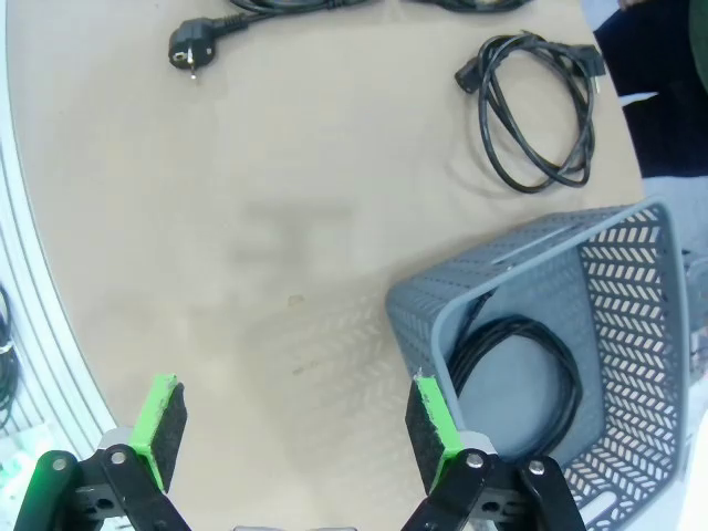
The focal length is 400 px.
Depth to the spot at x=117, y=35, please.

About 26 cm.

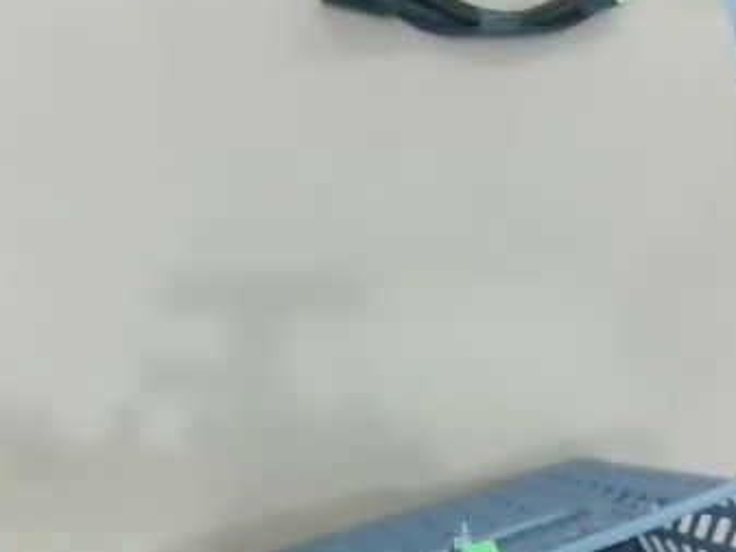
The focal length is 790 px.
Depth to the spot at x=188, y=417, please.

About 33 cm.

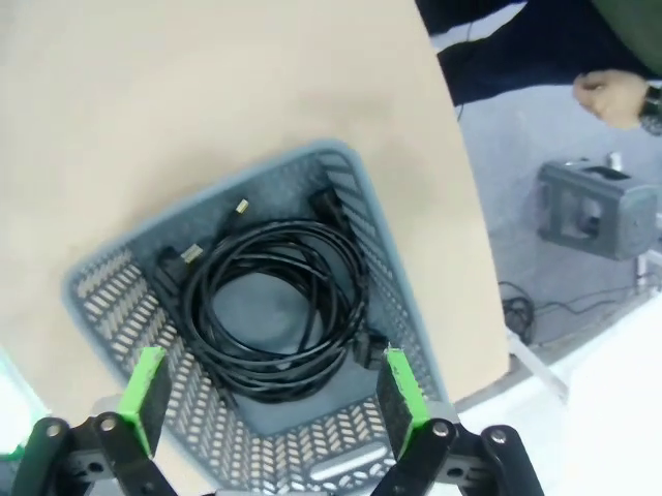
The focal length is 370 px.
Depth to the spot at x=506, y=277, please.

About 141 cm.

